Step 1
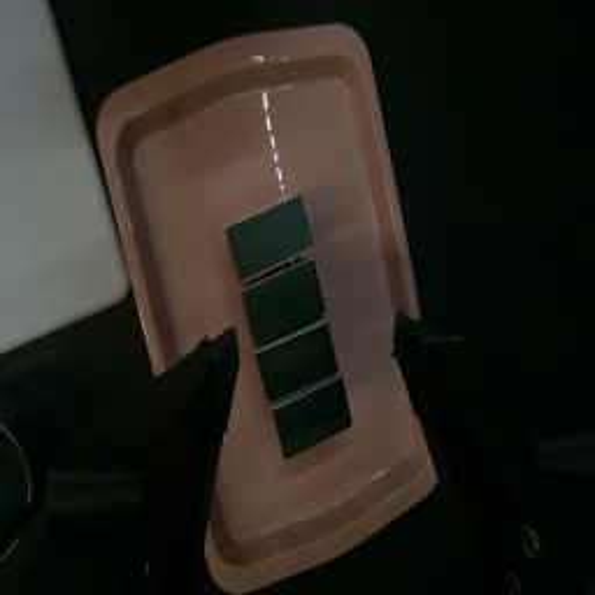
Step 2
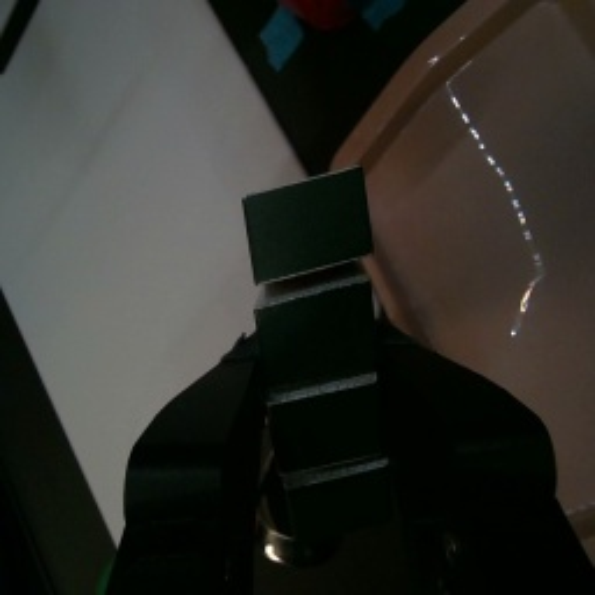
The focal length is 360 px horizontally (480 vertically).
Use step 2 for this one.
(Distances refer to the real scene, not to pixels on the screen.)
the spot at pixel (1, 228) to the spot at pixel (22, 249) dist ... 0.029 m
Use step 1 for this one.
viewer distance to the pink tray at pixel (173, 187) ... 0.199 m
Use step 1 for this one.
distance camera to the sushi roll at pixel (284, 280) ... 0.183 m
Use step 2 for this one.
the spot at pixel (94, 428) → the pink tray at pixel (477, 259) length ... 0.315 m
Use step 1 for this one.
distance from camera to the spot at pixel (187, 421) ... 0.090 m
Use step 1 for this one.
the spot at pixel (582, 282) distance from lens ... 0.257 m
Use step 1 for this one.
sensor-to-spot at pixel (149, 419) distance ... 0.084 m
